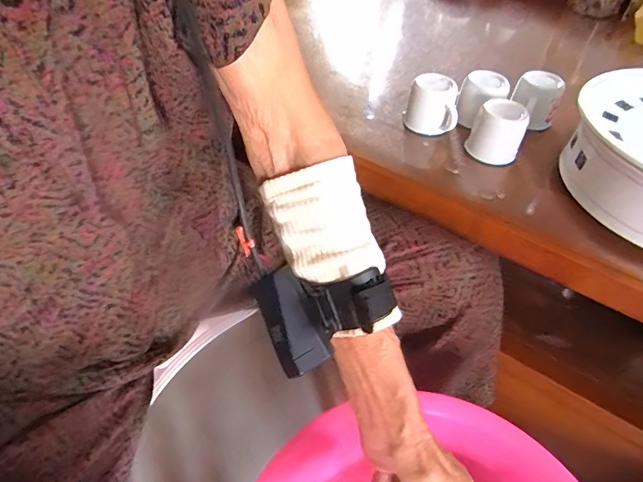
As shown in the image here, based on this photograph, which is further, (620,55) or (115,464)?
(620,55)

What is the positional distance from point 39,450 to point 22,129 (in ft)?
0.801

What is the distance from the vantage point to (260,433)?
713mm

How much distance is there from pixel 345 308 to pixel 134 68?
0.196m

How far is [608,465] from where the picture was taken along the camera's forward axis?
53.5 centimetres

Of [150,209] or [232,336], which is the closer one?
[150,209]

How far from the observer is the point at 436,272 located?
0.409 meters

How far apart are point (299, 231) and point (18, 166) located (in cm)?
16.7

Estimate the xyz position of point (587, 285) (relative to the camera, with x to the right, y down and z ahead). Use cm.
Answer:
(23.8, 4.0, 37.7)

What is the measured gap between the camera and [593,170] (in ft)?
1.245

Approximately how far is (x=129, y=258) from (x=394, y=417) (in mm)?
234

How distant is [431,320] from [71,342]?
33.8cm

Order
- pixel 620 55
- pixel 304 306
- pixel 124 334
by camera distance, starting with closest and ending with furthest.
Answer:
1. pixel 304 306
2. pixel 124 334
3. pixel 620 55

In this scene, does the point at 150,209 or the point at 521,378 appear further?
the point at 521,378

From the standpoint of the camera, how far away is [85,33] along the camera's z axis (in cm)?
19.8

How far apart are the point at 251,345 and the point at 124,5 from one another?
2.183ft

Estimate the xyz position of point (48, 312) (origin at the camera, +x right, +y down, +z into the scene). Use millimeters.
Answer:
(-196, 51, 303)

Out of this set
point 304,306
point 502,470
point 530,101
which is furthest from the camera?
point 530,101

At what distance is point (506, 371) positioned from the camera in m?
0.539

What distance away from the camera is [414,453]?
11.32 inches

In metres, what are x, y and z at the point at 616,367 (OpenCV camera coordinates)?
(0.373, 0.160, 0.533)

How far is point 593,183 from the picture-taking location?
38.4 cm

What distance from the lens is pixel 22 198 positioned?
240 millimetres
